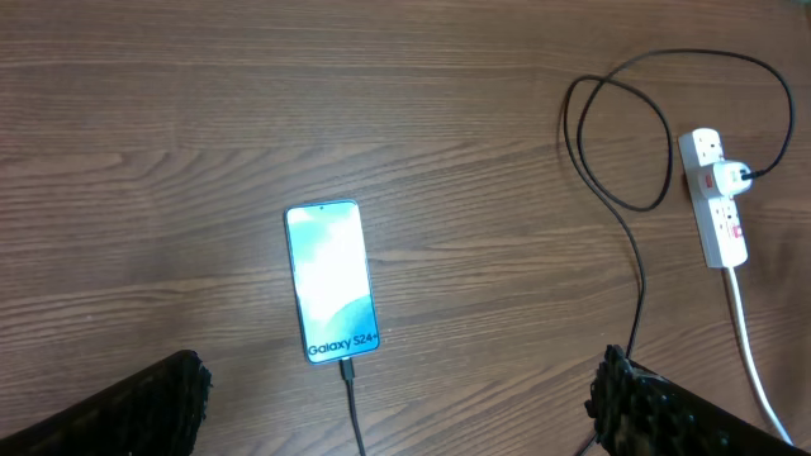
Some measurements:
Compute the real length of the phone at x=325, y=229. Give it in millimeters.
I'd say 157 millimeters.

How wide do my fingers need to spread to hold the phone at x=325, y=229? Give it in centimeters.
Around 7.6 centimeters across.

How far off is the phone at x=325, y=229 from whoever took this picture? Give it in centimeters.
Roughly 42.4 centimeters from the viewpoint.

